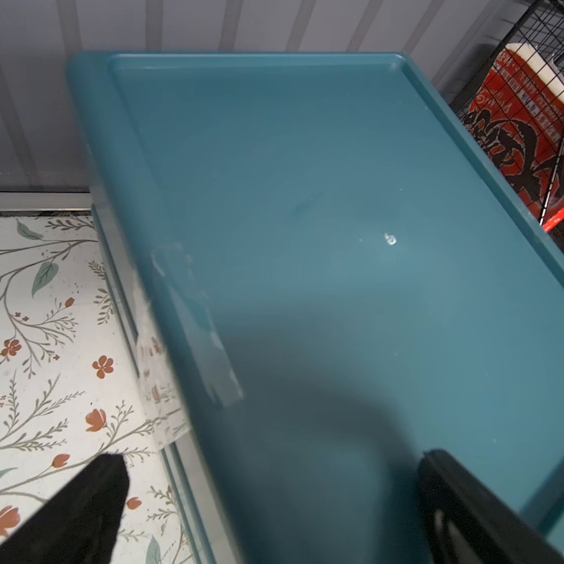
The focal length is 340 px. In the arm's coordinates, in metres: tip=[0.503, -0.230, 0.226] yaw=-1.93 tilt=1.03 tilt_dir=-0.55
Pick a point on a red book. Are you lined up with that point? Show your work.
Red book: at (516, 113)
Spot straight below the gripper: (266, 467)
Offset right in the picture ~ 0.248 m
Offset up in the picture ~ 0.273 m
Picture right, in the arm's axes = (cos(yaw), sin(yaw)) = (cos(-1.93), sin(-1.93)) = (-0.352, -0.936)
Picture up, in the arm's axes = (-sin(yaw), cos(yaw)) = (0.936, -0.352)
Move = offset right * picture right + offset up * picture up = 0.248 * (-0.352, -0.936) + 0.273 * (0.936, -0.352) = (0.168, -0.328) m
Goal = tip + move = (0.503, -0.230) + (0.168, -0.328) = (0.671, -0.558) m
Length of the move = sqrt(0.168**2 + (-0.328)**2) = 0.369 m
Lined up (within 0.02 m)? 0.369 >= 0.02, so no
